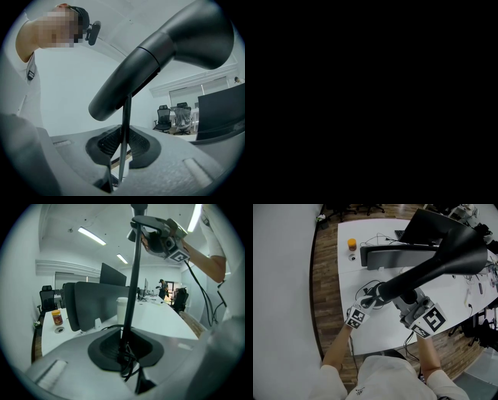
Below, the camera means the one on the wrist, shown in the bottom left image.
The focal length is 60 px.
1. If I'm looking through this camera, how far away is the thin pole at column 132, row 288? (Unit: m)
0.085
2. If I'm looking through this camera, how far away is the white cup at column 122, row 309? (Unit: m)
0.331
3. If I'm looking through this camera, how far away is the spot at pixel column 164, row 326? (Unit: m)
0.329
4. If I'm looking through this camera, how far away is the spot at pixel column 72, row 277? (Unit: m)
2.284
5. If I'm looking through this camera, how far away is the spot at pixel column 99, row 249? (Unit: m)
2.616
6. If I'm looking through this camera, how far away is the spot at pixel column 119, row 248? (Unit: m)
2.785
